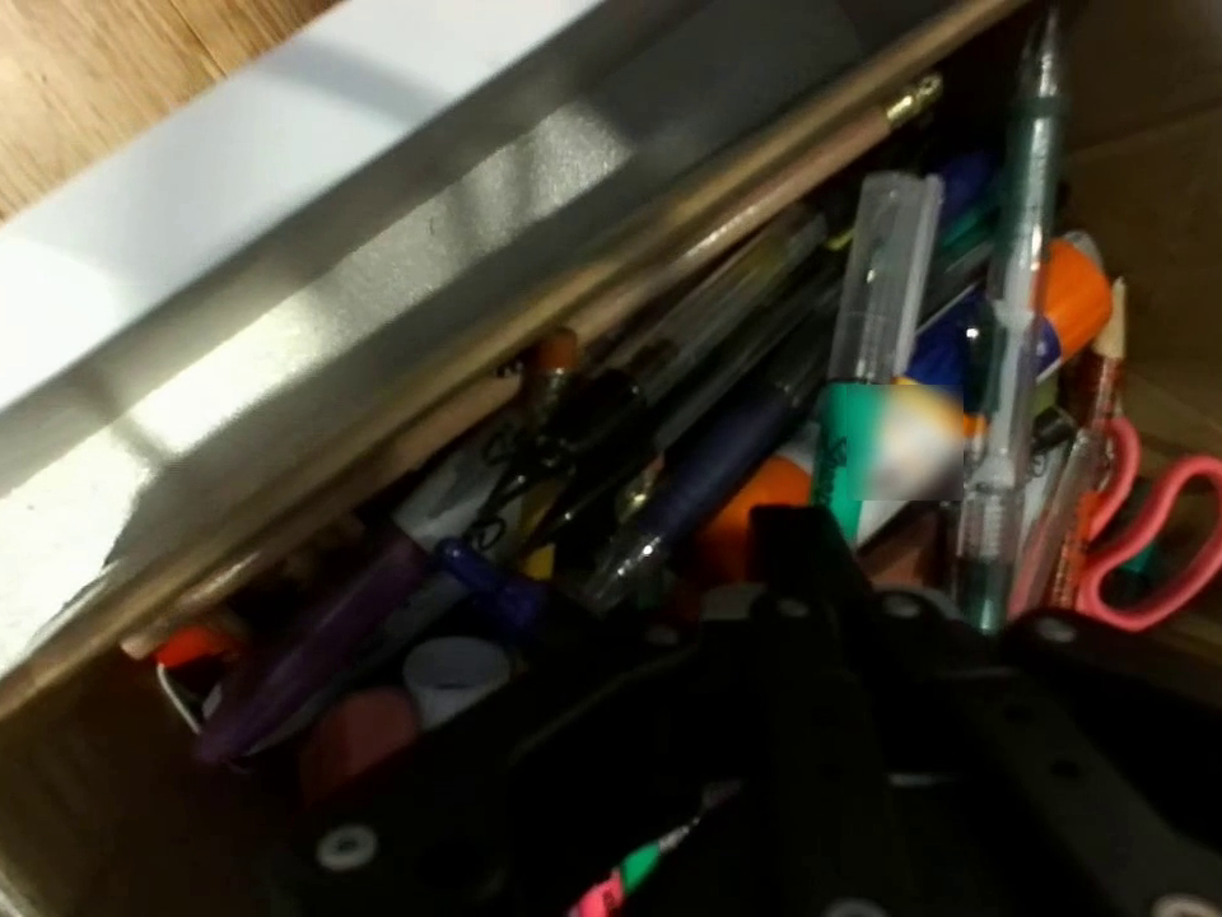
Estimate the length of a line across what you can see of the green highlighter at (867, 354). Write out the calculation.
True span ≈ 1.5 cm
Edges: (832, 347), (907, 362)
Apparent span = √((907 - 832)² + (362 - 347)²) = 76 px
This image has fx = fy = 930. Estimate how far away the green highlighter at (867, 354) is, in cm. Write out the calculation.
Distance = focal length · true span / apparent span = 930 · 1.5 / 76 = 18.4 cm
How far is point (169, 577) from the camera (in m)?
0.122
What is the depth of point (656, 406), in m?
0.170
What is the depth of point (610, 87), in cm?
23.2
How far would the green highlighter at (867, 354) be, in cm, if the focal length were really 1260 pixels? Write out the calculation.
Distance = focal length · true span / apparent span = 1260 · 1.5 / 76 = 24.9 cm
